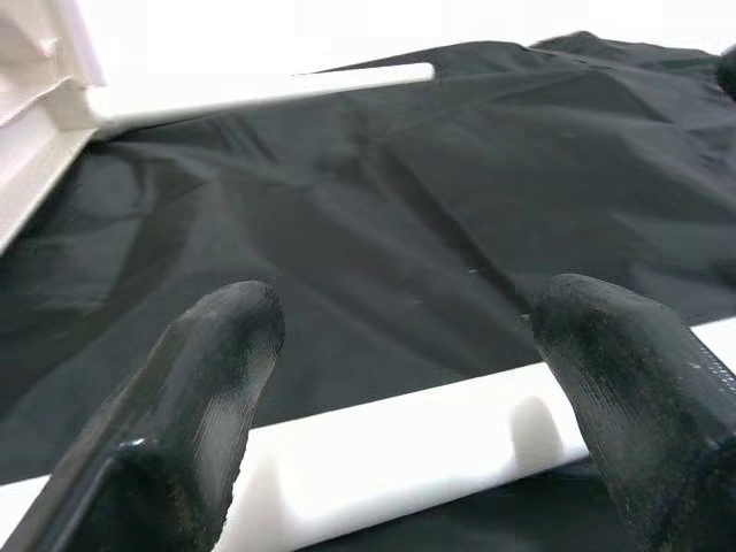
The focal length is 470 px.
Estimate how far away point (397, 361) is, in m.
0.189
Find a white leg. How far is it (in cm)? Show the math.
Location: (391, 453)
Edge pixels: (378, 401), (404, 515)
Apparent size = sqrt((404 - 378)^2 + (515 - 401)^2) = 117 px
True size ≈ 3.0 cm
Distance from the camera = focal length * true size / apparent size = 470 * 3.0 / 117 = 12.1 cm
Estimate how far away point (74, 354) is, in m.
0.207
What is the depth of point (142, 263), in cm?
26.8
